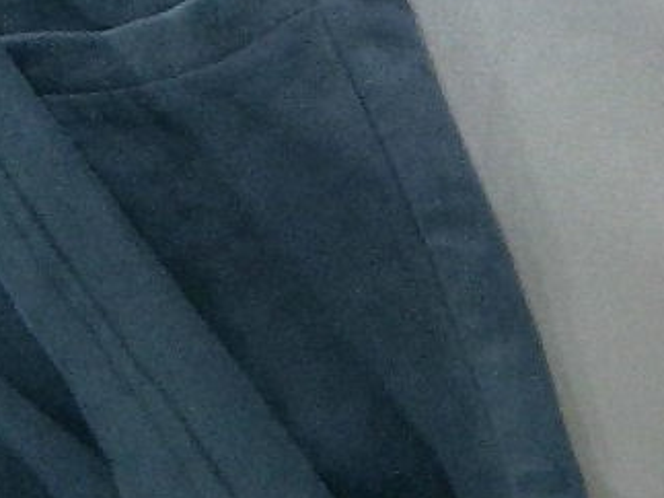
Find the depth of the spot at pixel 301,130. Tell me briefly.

8.0 inches.

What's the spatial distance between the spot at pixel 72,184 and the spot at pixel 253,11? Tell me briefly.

Estimated: 2.2 inches.

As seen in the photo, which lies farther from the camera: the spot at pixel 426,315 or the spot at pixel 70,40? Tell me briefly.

That's the spot at pixel 70,40.

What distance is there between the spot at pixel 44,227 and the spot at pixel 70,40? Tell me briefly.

I get 1.8 inches.

